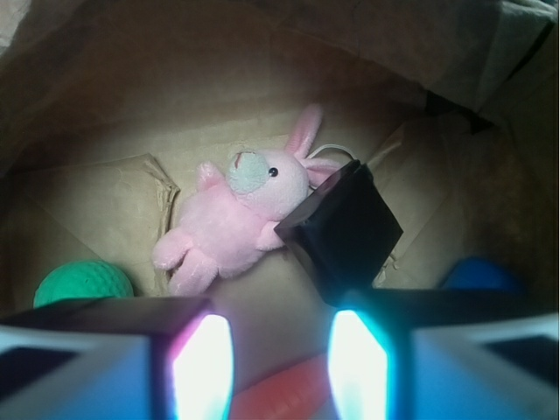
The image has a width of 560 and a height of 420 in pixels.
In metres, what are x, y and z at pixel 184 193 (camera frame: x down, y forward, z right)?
(-0.011, 0.152, -0.043)

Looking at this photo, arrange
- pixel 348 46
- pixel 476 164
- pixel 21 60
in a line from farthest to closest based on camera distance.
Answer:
pixel 476 164 → pixel 348 46 → pixel 21 60

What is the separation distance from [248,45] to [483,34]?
0.099 m

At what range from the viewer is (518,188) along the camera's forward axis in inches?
5.09

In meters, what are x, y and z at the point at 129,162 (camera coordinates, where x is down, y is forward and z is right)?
(-0.028, 0.153, -0.073)

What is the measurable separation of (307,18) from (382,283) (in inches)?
4.97

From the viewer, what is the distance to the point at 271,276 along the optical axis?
14.8cm

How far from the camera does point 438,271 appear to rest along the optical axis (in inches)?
5.86

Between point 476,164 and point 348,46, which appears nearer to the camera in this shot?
point 348,46

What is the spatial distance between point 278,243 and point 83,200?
0.107 meters

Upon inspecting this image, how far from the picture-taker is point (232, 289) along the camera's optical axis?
5.79 inches

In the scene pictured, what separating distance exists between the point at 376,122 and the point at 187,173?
0.106 meters

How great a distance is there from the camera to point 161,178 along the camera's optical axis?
0.500 ft

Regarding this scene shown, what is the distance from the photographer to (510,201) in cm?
13.4

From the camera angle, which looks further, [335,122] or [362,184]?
[335,122]

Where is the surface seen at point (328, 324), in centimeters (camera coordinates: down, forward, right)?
(5.6, 14.5, 3.2)

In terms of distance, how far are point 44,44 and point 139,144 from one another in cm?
7.0

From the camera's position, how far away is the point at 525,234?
130mm

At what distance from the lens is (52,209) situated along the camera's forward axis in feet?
0.489

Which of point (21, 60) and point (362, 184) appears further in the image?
point (362, 184)

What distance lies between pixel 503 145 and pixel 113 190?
0.196m

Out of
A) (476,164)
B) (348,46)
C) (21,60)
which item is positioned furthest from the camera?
(476,164)

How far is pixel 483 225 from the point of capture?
0.477 feet
